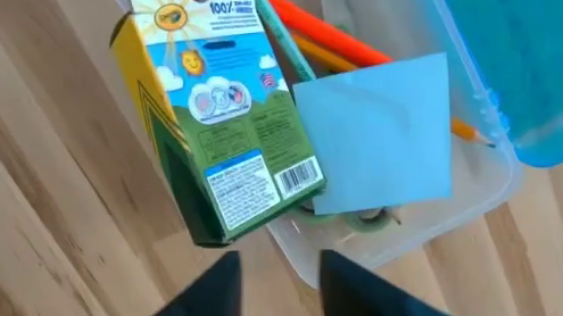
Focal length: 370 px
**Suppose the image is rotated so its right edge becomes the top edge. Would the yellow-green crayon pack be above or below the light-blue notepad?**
below

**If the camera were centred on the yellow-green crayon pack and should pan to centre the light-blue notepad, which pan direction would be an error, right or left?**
left

